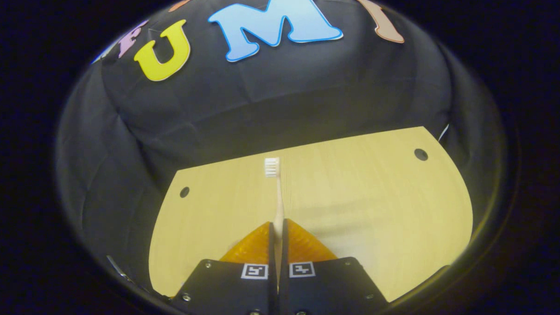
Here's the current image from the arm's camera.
distance camera the desktop at (374, 202)
(1) 12 in
(2) 5 in
(3) 7 in
1
Tell me the distance from the camera to pixel (286, 210).
(1) 14 in
(2) 67 in
(3) 40 in
(4) 23 in
1
What's the z-distance of pixel (284, 59) from the camera?
(1) 14 in
(2) 9 in
(3) 6 in
(4) 4 in
1
